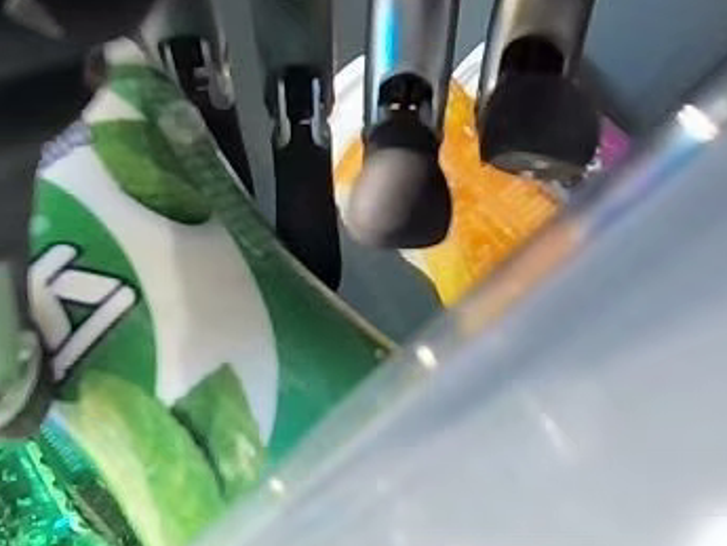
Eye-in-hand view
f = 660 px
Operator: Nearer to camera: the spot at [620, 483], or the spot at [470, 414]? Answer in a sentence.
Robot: The spot at [620, 483] and the spot at [470, 414] differ in depth, and the closer of them is the spot at [620, 483].
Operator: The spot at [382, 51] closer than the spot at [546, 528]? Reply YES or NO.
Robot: YES
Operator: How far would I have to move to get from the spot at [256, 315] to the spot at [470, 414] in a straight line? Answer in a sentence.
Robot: The actual distance between the spot at [256, 315] and the spot at [470, 414] is close to 2.3 inches.
